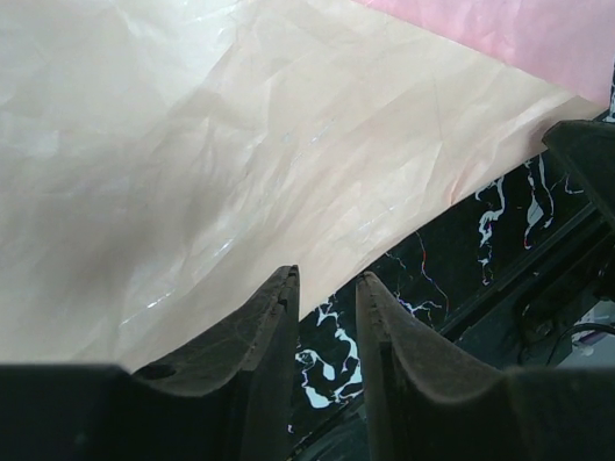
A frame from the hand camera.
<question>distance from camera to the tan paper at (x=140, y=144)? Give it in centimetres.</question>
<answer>17 cm</answer>
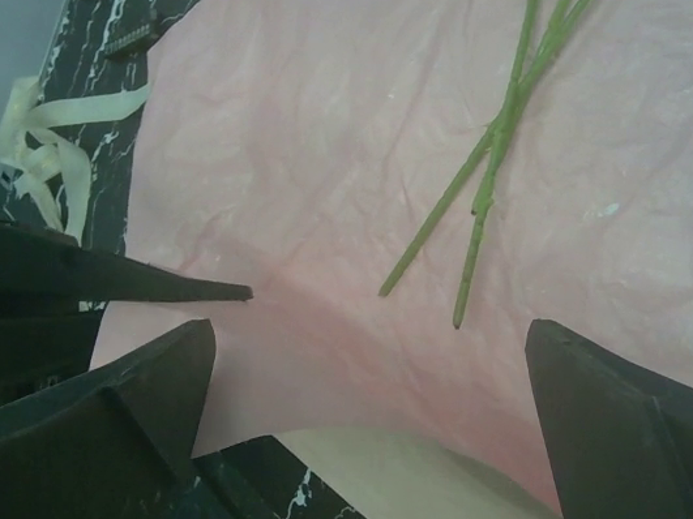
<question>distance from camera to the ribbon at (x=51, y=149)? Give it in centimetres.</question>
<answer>55 cm</answer>
